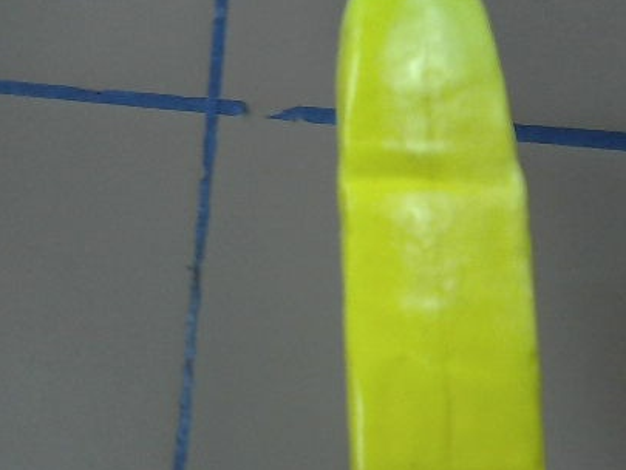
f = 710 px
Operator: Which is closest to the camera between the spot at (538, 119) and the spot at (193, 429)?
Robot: the spot at (538, 119)
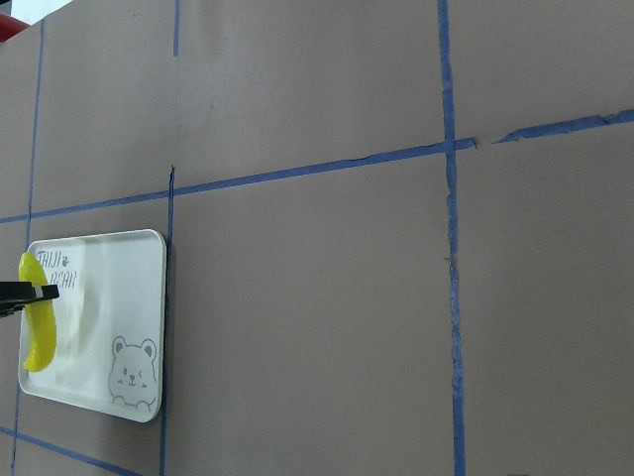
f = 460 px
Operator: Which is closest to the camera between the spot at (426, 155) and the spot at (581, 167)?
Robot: the spot at (581, 167)
